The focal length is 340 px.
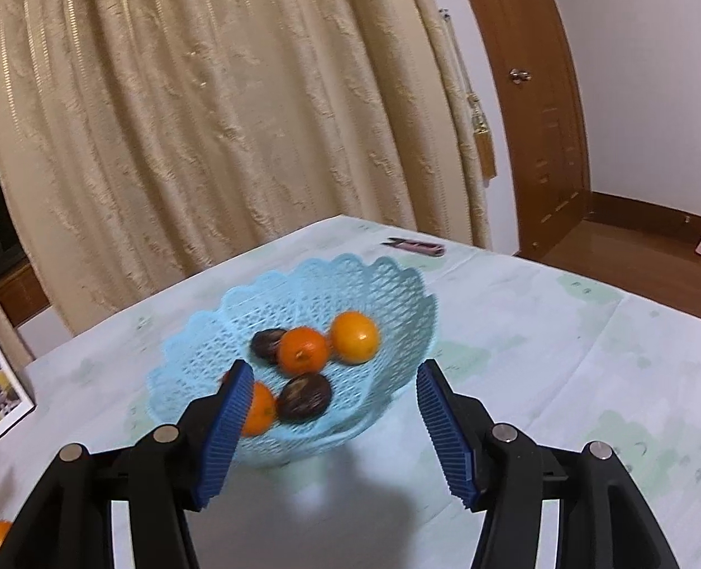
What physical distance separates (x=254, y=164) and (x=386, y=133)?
1.163ft

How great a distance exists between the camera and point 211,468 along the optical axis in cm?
7.0

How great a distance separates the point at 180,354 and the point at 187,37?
652mm

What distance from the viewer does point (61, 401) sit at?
1.007ft

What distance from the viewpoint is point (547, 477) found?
0.212 ft

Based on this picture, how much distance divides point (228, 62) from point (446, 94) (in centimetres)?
58.9

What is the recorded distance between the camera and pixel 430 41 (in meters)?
0.771

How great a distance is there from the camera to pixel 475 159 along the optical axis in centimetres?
92.3

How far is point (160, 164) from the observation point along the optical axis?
547 mm

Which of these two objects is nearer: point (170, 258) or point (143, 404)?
point (143, 404)

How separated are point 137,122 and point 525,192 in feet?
5.048

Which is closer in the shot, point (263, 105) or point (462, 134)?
point (263, 105)

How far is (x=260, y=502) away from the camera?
0.560ft

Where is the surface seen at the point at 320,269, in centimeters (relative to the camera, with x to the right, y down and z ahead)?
(-2.8, -1.4, 32.4)

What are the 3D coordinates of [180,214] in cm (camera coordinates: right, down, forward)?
(-33.1, -13.7, 60.5)

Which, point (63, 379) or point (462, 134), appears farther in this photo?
point (462, 134)

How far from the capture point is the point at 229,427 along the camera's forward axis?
88 mm

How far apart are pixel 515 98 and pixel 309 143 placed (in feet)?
3.548

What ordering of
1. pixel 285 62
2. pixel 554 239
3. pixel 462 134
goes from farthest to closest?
pixel 554 239
pixel 462 134
pixel 285 62

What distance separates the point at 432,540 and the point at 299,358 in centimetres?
15.5

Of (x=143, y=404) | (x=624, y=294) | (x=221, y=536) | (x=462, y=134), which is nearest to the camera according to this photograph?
(x=221, y=536)

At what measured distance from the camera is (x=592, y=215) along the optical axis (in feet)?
6.301

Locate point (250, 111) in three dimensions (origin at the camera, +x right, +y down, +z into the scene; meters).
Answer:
(-0.230, -0.407, 0.708)
